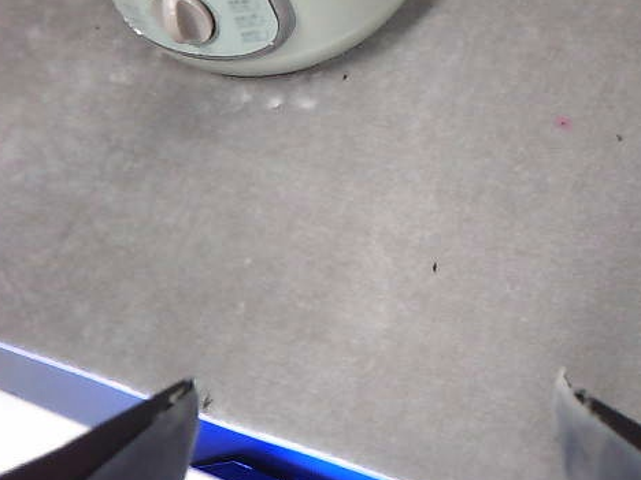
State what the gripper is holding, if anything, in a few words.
Nothing; it's empty

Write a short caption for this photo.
Pale green appliance on a speckled grey surface

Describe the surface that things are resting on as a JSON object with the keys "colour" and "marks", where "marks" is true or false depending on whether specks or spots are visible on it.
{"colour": "grey", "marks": true}

how far till the fingertips are even with the pot located at x=280, y=12
I need it in centimetres. Tell me briefly.
About 28.6 cm.

Gripper needs to go left or right to reach the pot located at x=280, y=12? Answer in a sentence.
It's left for the pot located at x=280, y=12.

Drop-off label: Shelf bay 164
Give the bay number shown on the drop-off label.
164

